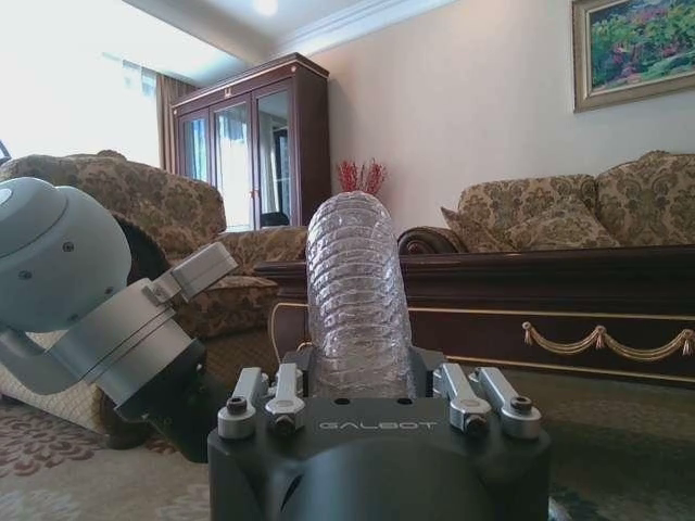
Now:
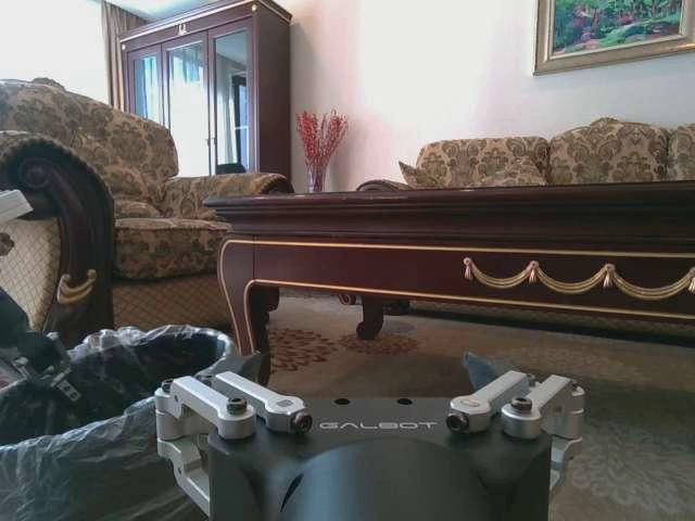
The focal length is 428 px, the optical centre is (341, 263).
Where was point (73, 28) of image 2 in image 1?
[131, 100]
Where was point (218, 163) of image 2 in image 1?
[262, 213]
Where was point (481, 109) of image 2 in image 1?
[521, 149]
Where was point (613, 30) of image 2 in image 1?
[655, 63]
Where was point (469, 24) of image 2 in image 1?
[503, 68]
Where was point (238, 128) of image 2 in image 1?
[280, 180]
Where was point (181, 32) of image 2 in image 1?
[227, 95]
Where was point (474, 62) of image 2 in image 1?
[510, 104]
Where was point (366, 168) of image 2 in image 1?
[407, 211]
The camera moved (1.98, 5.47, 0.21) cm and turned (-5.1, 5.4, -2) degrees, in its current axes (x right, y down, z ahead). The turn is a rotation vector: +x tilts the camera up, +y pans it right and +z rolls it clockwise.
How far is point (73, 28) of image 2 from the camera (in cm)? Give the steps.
In image 1: (131, 100)
Lens distortion: small
Without the rotation = (131, 100) rotated by (5.1, -5.4, 2) degrees = (75, 36)
Parallax in y = 36 − 28 = 8 px, too small to triangulate
Depth ≈ 334.3 cm
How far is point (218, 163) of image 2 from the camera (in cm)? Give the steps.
In image 1: (262, 213)
Lens distortion: small
Without the rotation = (262, 213) rotated by (5.1, -5.4, 2) degrees = (220, 169)
Parallax in y = 169 − 163 = 6 px, too small to triangulate
Depth ≈ 336.3 cm
